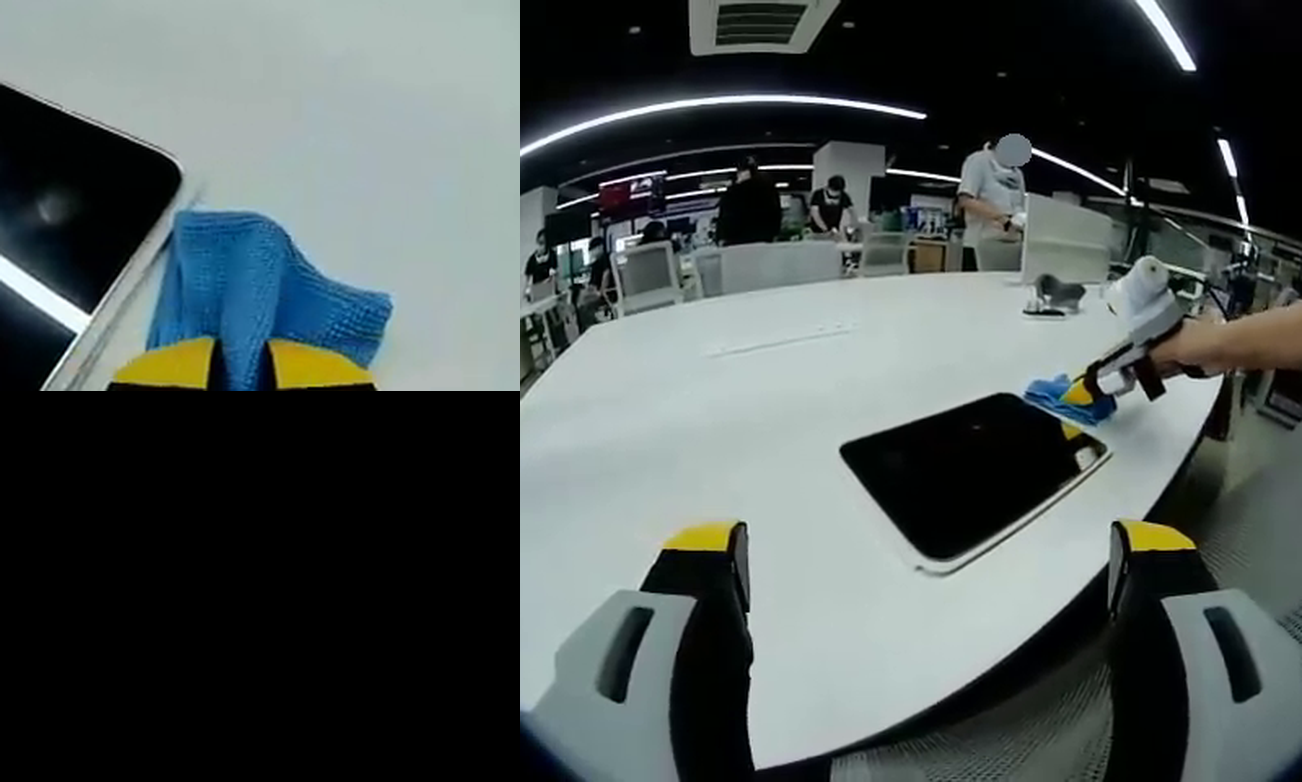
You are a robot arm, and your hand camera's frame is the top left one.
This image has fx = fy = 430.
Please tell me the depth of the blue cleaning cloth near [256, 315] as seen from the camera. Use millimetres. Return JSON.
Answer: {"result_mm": 109}
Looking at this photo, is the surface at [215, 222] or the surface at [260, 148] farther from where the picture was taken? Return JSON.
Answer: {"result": "surface at [260, 148]"}
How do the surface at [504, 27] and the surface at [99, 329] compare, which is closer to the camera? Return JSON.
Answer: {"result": "surface at [99, 329]"}
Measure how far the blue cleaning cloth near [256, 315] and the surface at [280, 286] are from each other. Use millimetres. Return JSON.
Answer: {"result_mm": 13}
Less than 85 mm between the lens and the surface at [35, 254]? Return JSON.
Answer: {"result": false}
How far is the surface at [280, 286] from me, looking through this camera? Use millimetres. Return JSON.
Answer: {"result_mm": 118}
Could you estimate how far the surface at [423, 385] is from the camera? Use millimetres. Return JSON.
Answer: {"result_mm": 128}
